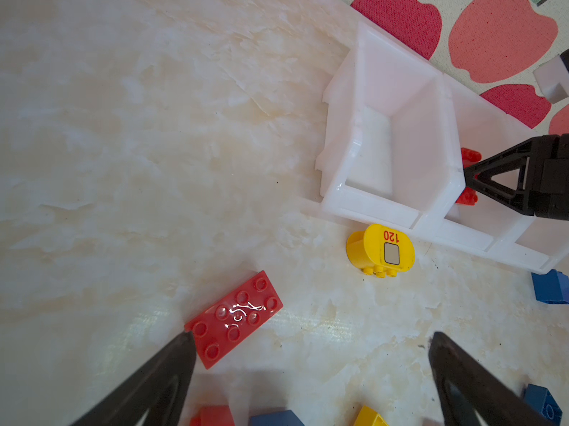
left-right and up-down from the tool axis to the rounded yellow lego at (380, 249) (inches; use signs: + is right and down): [3, 2]
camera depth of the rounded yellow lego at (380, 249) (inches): 9
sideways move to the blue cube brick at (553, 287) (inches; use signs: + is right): 14
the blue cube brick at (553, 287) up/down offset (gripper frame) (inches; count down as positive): 7
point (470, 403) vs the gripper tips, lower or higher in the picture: lower
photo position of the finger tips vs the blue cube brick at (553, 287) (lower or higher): lower
